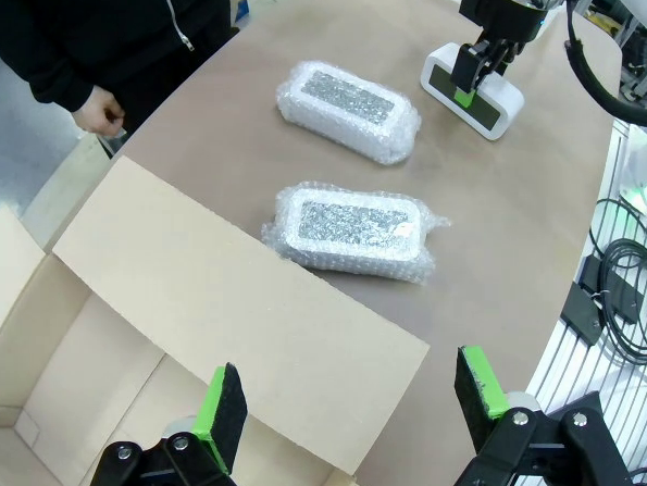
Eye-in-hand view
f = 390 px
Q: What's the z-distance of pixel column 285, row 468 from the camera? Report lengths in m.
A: 0.380 m
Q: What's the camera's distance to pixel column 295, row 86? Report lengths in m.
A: 0.479 m
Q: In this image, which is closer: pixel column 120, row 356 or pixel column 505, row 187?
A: Pixel column 120, row 356
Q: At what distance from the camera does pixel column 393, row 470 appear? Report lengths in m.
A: 0.389 m
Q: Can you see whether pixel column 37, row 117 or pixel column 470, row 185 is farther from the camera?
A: Pixel column 37, row 117
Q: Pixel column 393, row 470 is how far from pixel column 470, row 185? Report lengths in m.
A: 0.402 m
